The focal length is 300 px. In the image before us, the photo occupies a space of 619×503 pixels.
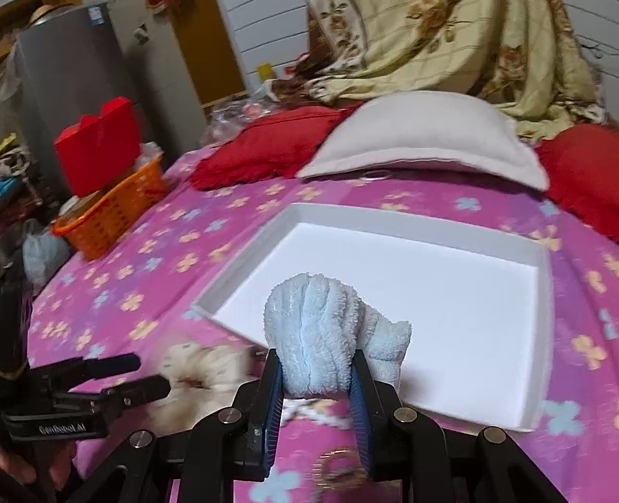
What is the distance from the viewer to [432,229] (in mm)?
325

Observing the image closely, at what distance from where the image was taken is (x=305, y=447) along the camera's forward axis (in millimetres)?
190

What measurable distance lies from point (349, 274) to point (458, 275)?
0.396ft

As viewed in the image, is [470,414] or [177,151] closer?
[470,414]

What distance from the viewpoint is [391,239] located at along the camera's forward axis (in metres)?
0.36

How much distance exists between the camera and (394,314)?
26.9 cm

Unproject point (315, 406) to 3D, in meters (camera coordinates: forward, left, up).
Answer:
(0.217, -0.005, -0.125)

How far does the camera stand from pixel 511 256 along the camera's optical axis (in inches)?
10.94

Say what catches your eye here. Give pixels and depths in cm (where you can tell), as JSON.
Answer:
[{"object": "white tray", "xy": [540, 342], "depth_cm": 18.3}, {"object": "light blue fluffy scrunchie", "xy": [322, 332], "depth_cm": 11.5}, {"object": "beige pillow", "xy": [423, 140], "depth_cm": 42.2}, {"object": "coiled bracelet", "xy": [346, 500]}, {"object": "orange basket", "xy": [115, 217], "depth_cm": 57.1}]

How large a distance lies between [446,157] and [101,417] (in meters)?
0.49

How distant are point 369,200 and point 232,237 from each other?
8.70 inches

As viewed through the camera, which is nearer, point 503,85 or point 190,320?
point 190,320

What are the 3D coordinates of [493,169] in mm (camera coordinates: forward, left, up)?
(369, -271, 129)

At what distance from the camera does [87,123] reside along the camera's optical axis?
1.465 feet

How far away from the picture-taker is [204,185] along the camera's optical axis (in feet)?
2.19

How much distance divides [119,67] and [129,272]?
154.6 cm

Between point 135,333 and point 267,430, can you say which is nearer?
point 267,430

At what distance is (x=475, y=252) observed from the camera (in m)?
0.30
